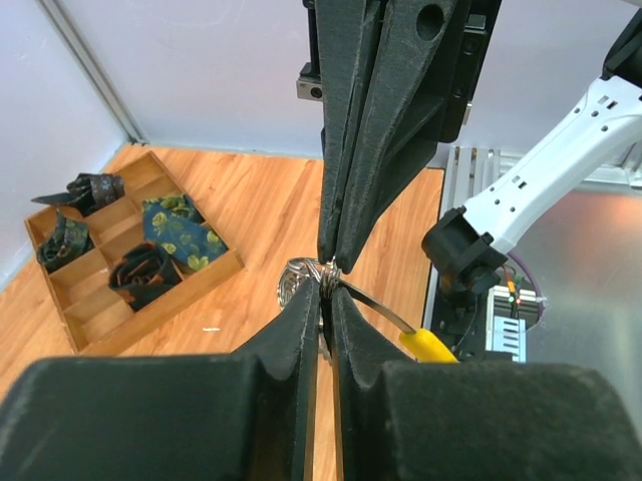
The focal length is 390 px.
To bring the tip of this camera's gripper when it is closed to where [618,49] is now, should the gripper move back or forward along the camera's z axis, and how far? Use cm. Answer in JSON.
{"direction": "forward", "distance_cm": 22.2}

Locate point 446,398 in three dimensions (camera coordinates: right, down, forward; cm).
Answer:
(1.0, 1.3, 3.2)

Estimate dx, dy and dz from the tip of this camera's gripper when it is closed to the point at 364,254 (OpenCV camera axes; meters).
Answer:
(0.060, -0.003, 0.471)

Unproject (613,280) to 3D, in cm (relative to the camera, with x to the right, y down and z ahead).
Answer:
(39.8, 5.0, 53.9)

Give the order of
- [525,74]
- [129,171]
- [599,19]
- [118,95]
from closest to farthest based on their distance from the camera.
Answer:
[599,19]
[525,74]
[129,171]
[118,95]

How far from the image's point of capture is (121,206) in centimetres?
71.2

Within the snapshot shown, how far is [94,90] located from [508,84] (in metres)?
0.814

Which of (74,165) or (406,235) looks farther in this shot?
(74,165)

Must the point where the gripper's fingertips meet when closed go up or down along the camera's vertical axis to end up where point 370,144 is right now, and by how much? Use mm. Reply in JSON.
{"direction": "up", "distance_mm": 50}

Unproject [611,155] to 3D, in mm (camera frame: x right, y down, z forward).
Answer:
(282, -88, 385)

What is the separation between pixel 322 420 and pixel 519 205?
14.54 inches

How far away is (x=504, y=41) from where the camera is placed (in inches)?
22.59

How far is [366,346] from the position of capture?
87 mm

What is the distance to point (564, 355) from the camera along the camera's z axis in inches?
19.13

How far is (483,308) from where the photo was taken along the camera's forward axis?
534mm

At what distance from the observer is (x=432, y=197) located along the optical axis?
0.674m

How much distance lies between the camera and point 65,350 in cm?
58.7

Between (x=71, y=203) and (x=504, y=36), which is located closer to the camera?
(x=504, y=36)

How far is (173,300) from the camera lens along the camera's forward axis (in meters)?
0.576

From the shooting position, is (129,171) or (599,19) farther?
(129,171)

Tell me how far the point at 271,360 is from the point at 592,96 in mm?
439

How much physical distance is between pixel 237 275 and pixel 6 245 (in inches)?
17.36

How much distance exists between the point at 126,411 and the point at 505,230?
1.429 feet

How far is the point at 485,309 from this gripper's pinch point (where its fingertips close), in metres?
0.446

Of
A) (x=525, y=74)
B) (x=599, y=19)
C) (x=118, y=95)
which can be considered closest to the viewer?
(x=599, y=19)

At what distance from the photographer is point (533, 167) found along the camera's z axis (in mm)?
407

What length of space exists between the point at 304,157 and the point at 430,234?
391 millimetres
